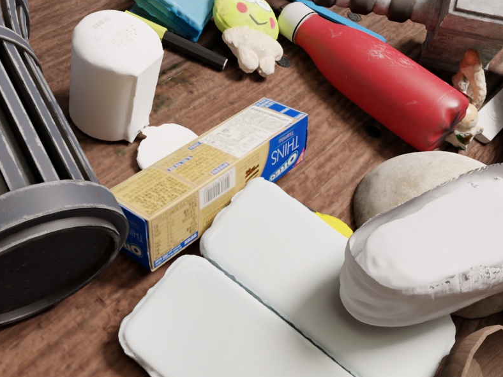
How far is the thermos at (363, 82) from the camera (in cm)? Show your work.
Opposite edges: (281, 12), (454, 132)
Actual span across the line of sight ≈ 23.6 cm
Span in the image = sqrt((454 - 281)^2 + (132 - 12)^2) = 211 px
Focal length ≈ 590 px
Distance = focal length * actual span / span in the image = 590 * 23.6 / 211 = 66.0 cm
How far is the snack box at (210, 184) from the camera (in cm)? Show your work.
Opposite edges: (122, 247), (307, 114)
Actual span across the line of sight ≈ 19.8 cm
Span in the image = sqrt((307 - 122)^2 + (247 - 114)^2) = 228 px
Distance = focal length * actual span / span in the image = 590 * 19.8 / 228 = 51.2 cm
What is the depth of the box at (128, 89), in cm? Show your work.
Opposite edges: (141, 19), (141, 169)
Actual span across the line of sight ≈ 13.3 cm
Span in the image = 169 - 19 = 150 px
Distance = focal length * actual span / span in the image = 590 * 13.3 / 150 = 52.3 cm
